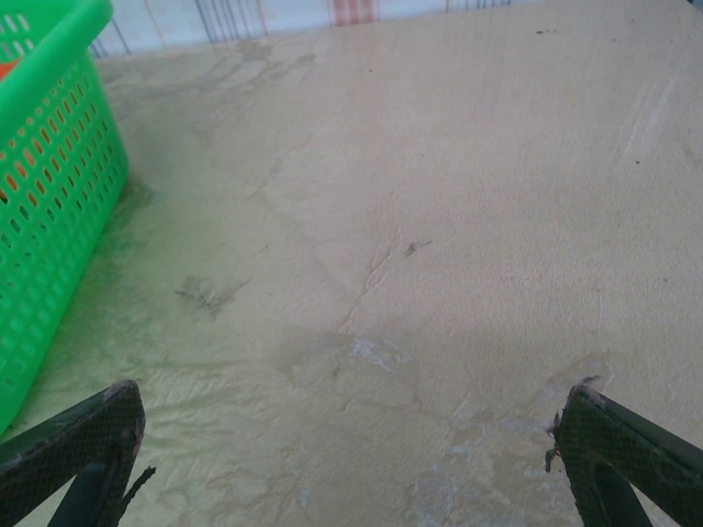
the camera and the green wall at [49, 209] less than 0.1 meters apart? No.
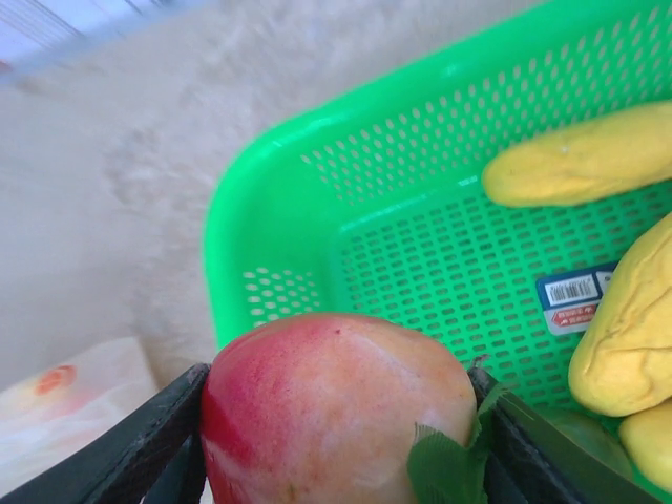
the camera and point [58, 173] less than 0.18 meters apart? No.
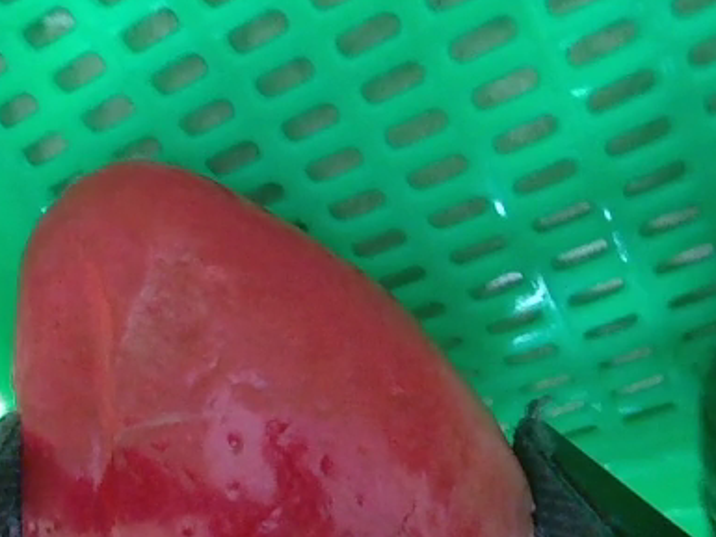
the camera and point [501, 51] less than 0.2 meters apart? Yes.
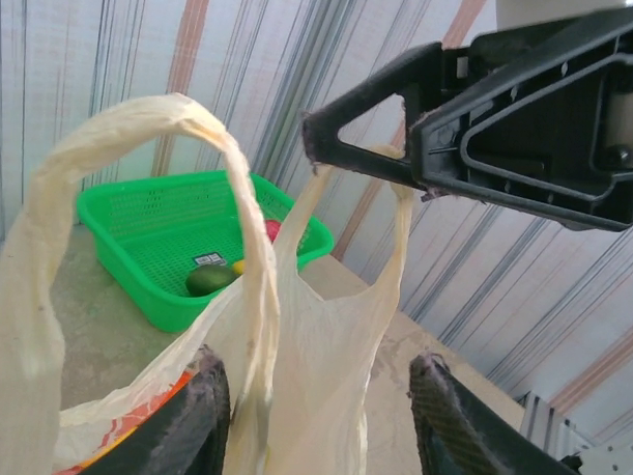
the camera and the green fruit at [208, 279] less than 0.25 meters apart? No.
